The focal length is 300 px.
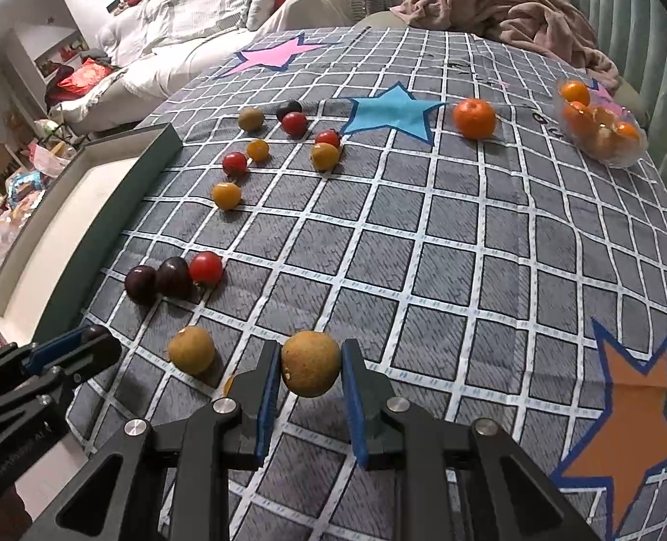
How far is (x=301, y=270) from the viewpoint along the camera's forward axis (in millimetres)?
179

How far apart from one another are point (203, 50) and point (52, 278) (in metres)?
1.25

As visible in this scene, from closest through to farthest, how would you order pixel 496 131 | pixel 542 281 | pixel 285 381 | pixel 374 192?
pixel 285 381
pixel 542 281
pixel 374 192
pixel 496 131

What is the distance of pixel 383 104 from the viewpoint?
0.26 meters

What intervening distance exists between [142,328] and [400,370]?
6.64 inches

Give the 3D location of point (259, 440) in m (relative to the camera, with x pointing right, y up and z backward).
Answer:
(-0.017, -0.042, -0.063)

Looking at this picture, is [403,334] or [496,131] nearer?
[403,334]

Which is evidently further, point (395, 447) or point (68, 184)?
point (68, 184)

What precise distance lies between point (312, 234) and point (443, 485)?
0.17 m

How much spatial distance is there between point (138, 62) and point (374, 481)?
2148mm

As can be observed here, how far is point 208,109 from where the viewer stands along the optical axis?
1.091 feet

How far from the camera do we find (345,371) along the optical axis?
0.10 metres

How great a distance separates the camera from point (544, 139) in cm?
22.0

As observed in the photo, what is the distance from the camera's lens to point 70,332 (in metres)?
0.13

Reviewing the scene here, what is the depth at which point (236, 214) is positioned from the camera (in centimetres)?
21.6

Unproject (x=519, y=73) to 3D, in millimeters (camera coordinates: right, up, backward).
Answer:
(286, 293, -306)

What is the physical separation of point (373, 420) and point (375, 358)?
76 millimetres

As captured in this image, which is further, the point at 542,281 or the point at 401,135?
the point at 401,135

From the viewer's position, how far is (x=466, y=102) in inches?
8.26

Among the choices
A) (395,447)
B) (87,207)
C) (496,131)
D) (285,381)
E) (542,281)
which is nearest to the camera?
(395,447)

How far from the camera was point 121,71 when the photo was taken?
1229 mm

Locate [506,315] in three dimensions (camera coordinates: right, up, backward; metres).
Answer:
(0.097, -0.024, -0.145)

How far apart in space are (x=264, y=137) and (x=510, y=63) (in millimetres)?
412
